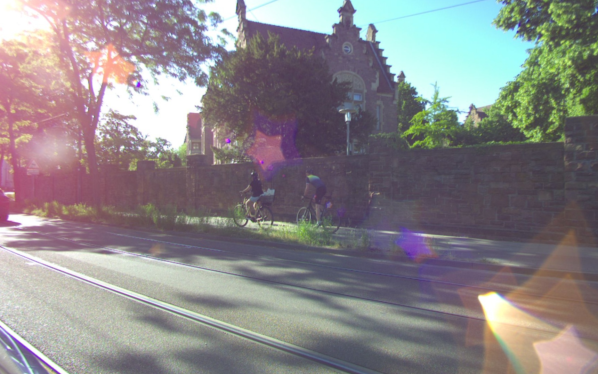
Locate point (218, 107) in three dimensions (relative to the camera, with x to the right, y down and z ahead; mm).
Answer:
(-4204, -4040, 18004)

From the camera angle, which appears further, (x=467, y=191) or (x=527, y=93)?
(x=527, y=93)

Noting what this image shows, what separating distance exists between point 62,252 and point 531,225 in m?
11.2

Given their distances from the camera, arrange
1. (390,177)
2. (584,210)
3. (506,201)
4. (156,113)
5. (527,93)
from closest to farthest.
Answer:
(584,210)
(506,201)
(390,177)
(527,93)
(156,113)

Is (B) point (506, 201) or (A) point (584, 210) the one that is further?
(B) point (506, 201)

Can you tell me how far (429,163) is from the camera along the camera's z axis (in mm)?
9640

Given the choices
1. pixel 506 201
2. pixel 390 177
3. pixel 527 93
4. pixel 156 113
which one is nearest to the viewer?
pixel 506 201

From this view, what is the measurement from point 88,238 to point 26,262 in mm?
3902

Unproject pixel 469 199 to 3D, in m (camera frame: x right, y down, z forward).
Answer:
(4.42, 0.32, 9.03)

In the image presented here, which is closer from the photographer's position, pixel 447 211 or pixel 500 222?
pixel 500 222

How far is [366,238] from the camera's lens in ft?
29.3

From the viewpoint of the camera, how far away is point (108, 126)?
143 ft

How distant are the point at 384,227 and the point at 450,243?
2420 mm

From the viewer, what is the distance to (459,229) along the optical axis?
9.12m

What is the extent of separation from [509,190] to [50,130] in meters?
41.6

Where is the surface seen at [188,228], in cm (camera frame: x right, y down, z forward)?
(-358, 129, 1121)

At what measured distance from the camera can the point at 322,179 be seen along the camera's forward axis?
10023 mm

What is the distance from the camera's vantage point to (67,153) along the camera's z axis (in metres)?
59.8

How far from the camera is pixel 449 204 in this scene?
935 centimetres

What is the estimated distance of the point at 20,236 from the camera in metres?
11.0

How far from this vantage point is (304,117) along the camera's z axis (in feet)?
56.3

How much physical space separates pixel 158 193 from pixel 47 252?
10232 millimetres

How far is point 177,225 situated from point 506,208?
9.39 m
